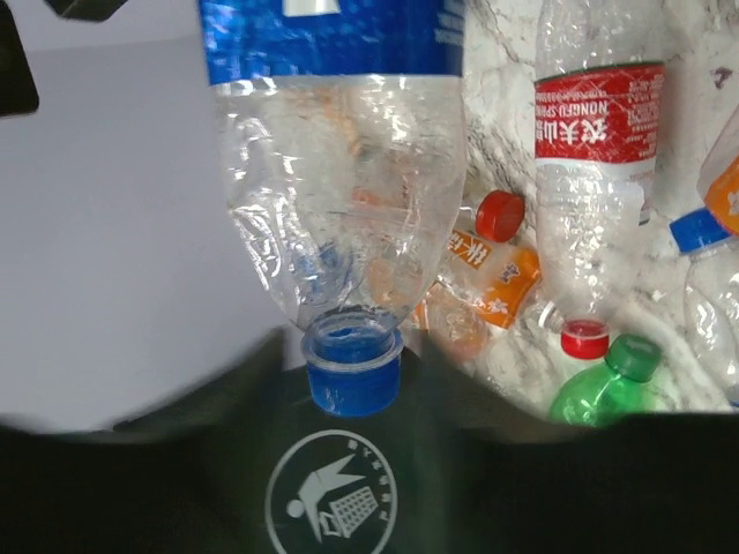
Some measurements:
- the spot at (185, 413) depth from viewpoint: 3.2 inches
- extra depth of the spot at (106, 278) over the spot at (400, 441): 7.9 inches
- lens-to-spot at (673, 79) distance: 9.7 inches
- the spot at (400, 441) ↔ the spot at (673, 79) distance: 15.5 inches
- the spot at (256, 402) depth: 4.0 inches
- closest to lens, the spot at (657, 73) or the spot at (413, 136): the spot at (413, 136)
